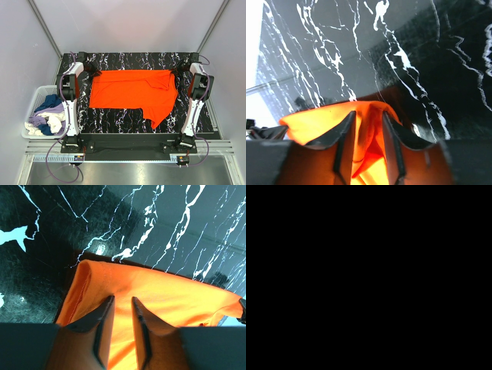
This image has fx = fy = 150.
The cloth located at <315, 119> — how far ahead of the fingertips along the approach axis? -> 73 mm
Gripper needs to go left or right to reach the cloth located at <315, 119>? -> left
